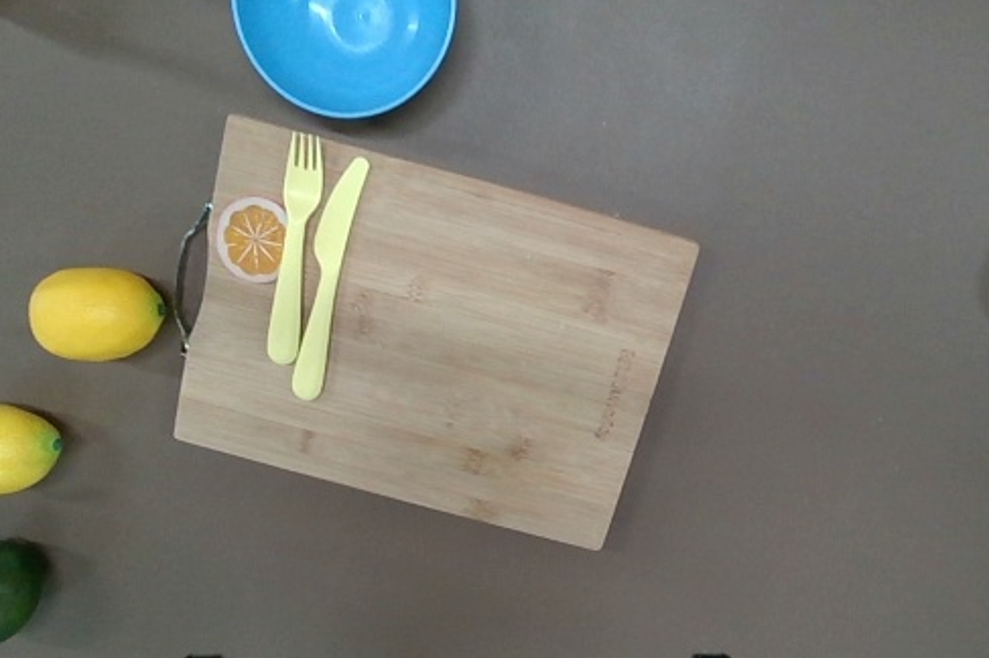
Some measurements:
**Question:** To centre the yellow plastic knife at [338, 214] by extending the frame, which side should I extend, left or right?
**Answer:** left

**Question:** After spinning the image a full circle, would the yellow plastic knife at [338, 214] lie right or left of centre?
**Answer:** left

